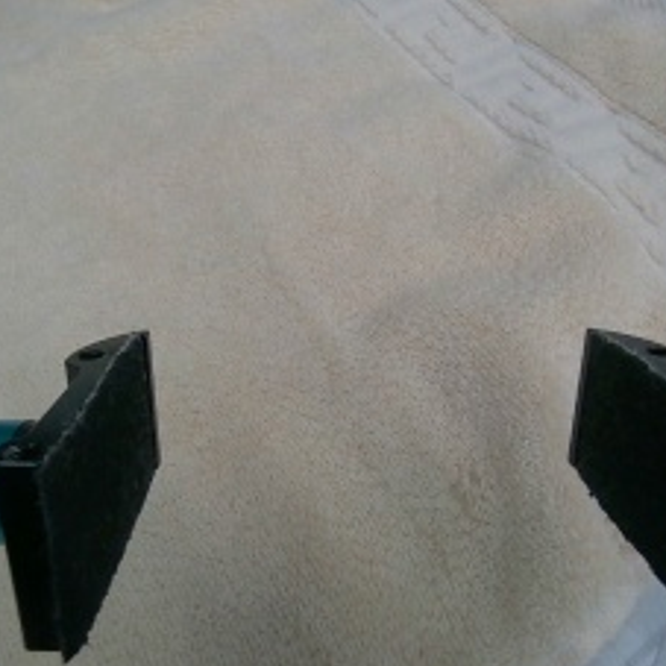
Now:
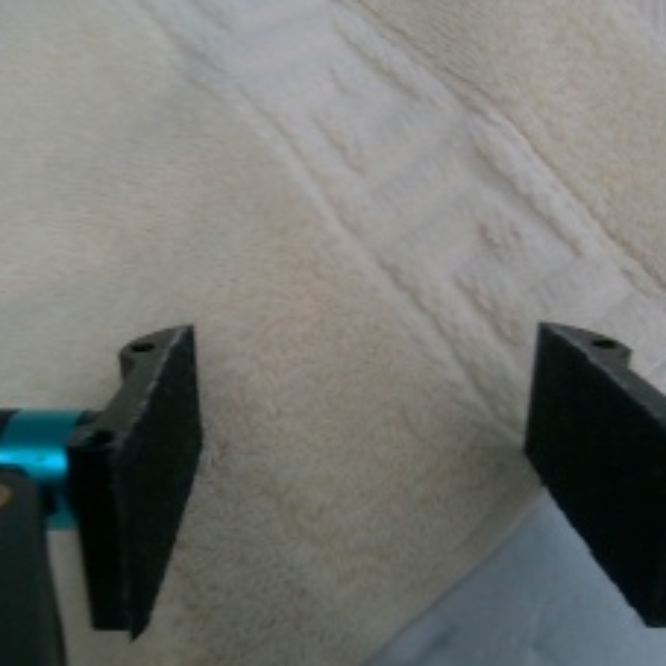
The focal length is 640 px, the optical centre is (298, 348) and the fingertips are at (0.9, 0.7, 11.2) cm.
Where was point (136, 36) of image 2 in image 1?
[479, 126]
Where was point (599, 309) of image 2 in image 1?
out of view
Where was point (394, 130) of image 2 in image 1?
out of view
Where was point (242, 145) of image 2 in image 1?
[581, 196]
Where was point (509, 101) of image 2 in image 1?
out of view
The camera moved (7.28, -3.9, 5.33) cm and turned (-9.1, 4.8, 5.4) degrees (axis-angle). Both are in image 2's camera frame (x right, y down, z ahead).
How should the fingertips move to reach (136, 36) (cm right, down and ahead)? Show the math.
Match in image 1: (479, 126)
Lens distortion: small
Corrected for the turn = (479, 126) rotated by (9.1, -4.8, -5.4) degrees = (406, -5)
Parallax in x = 406 - 136 = 270 px
Pixels from centre = 406 - 298 = 108 px
Depth = (focal length · move right - pixels from centre · move ahead) / parallax = (640 · 7.28 - 108 · 5.33) / 270 = (4659.2 - 575.64) / 270 = 4083.56 / 270 = 15.1 cm
Right of the camera = (x - centre x) · depth / focal length = (136 - 298) · 15.1 / 640 = -3.8 cm
Down from the camera = (y - centre y) · depth / focal length = (36 - 348) · 15.1 / 640 = -7.4 cm
Offset = (right, down, depth) - fingertips = (-3.8, -7.4, 15.1) - (0.9, 0.7, 11.2) = (-4.7, -8.1, 3.9) cm
Between the fingers? no
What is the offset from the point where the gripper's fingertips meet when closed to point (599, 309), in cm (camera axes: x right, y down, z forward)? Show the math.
Match in image 1: out of view, so can't triangulate
Depth by eye ≈ 11.9 cm
Right of the camera = (x - centre x) · depth / focal length = (599 - 298) · 11.9 / 640 = 5.6 cm
Down from the camera = (y - centre y) · depth / focal length = (309 - 348) · 11.9 / 640 = -0.7 cm
Offset = (right, down, depth) - fingertips = (5.6, -0.7, 11.9) - (0.9, 0.7, 11.2) = (4.7, -1.4, 0.7) cm
Between the fingers? maybe
